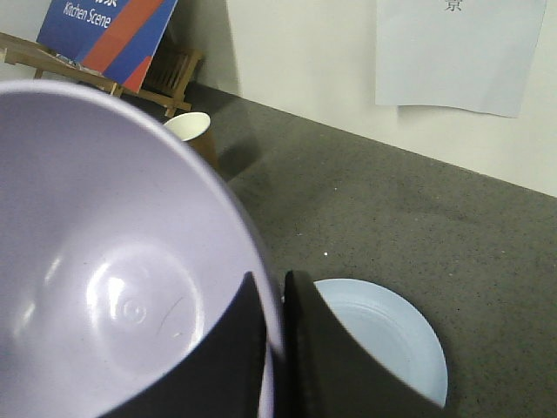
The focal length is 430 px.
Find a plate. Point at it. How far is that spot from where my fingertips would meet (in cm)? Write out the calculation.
Where the fingertips would meet: at (275, 301), depth: about 12.0 cm
Plate: at (381, 320), depth: about 52.1 cm
Forward = object depth - fingertip depth = 52.1 - 12.0 = 40.1 cm
Right of the fingertips: about 12.8 cm
Down from the fingertips: about 12.2 cm
Total distance = sqrt(forward^2 + right^2 + down^2) = sqrt(40.1^2 + 12.8^2 + 12.2^2) = 43.8 cm
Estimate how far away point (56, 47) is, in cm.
108.0
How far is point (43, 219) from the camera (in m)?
0.160
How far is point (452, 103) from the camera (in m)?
0.645
